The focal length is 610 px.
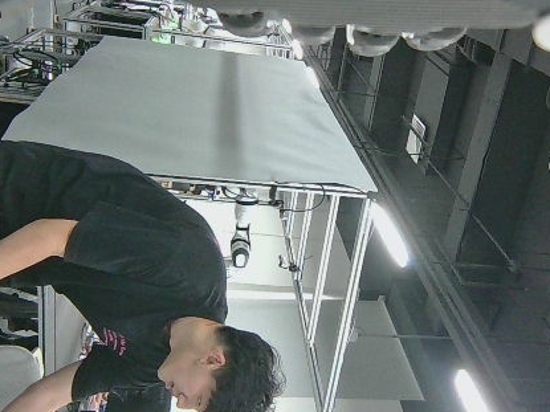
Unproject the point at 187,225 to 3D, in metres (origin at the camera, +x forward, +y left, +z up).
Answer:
(1.283, 0.180, -0.040)

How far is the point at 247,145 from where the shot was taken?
2073mm

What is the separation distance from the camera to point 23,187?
4.179 ft

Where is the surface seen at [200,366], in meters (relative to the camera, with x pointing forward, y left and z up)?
(1.195, 0.140, -0.305)

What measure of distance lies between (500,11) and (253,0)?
0.040 m

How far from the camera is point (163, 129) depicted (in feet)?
6.824

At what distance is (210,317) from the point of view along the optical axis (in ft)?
4.189

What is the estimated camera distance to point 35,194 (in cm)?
127.4

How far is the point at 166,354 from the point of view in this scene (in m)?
1.280

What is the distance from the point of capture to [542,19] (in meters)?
0.092

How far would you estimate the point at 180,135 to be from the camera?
2.051 metres

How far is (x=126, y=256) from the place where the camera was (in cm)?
120.8

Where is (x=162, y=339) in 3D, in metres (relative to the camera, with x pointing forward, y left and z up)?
(1.270, 0.226, -0.269)
